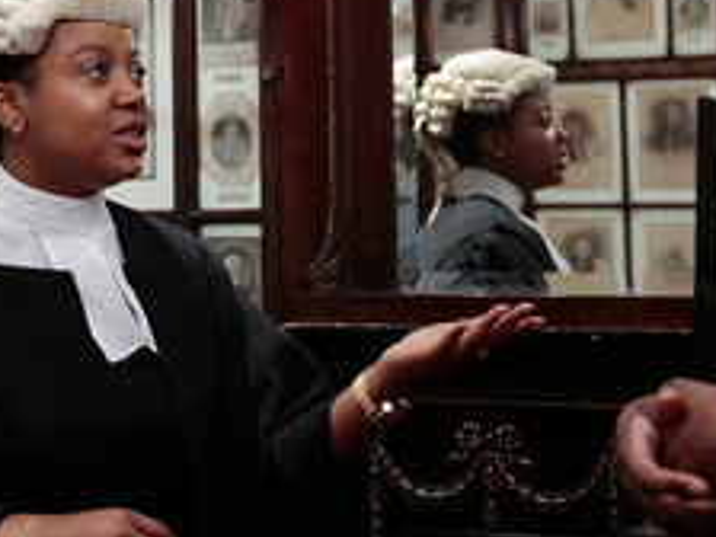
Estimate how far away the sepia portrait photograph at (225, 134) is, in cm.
338.1
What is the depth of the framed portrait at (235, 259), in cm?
337.1
